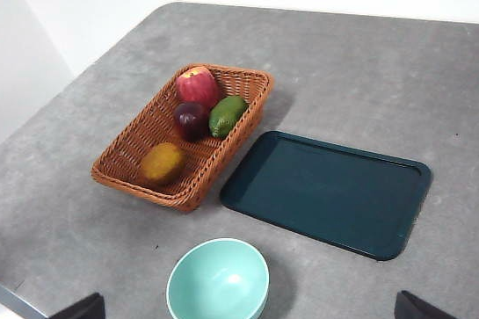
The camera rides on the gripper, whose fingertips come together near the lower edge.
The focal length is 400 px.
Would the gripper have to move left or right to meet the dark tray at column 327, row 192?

Right.

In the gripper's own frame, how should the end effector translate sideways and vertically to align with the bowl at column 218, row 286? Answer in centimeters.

Move 3.9 centimeters left and 19.6 centimeters down.

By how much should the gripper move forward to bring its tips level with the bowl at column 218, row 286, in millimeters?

The bowl at column 218, row 286: 321 millimeters.

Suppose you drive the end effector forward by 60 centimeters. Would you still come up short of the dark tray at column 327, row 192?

No.

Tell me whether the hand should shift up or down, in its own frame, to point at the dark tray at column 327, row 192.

It's down in the gripper's frame.

